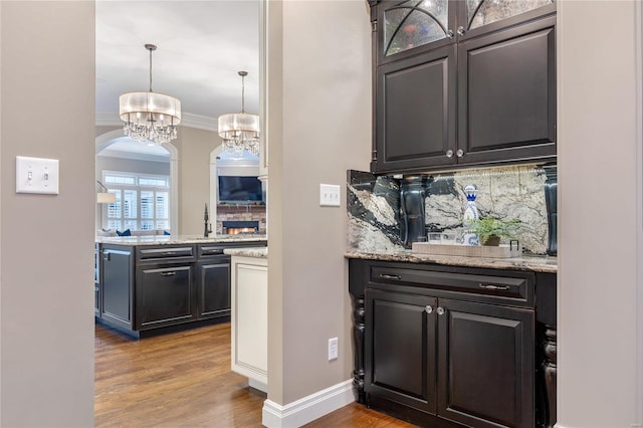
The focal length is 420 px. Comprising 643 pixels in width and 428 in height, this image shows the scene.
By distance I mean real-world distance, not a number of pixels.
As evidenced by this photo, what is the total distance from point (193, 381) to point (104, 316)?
77.5 inches

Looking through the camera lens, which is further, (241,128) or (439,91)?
(241,128)

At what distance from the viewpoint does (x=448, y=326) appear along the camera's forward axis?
6.64 ft

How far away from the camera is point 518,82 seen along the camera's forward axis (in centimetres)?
204

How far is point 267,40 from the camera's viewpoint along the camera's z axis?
227cm

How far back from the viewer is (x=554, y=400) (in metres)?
1.71

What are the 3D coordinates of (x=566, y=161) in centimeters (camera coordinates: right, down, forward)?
(93, -20, 161)

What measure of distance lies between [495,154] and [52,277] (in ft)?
6.43

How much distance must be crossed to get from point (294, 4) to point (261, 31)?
0.36 meters

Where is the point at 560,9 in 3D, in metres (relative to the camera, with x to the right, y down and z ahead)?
(0.93, -0.79, 1.65)

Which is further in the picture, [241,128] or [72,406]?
[241,128]

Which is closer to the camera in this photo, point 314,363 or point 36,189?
point 36,189

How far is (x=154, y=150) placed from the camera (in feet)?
39.1

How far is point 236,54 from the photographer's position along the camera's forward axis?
485 cm

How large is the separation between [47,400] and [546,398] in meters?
1.84

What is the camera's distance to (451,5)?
89.7 inches

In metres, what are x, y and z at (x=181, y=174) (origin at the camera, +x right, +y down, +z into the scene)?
(-2.48, -0.70, 7.51)

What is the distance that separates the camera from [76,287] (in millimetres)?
1390

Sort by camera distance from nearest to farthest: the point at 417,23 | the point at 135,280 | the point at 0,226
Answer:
the point at 0,226, the point at 417,23, the point at 135,280

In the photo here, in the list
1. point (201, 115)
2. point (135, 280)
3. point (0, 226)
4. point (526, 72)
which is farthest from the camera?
point (201, 115)

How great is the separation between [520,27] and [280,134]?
4.15 ft

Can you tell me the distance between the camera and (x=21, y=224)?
4.16 ft

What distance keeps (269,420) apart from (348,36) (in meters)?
2.17
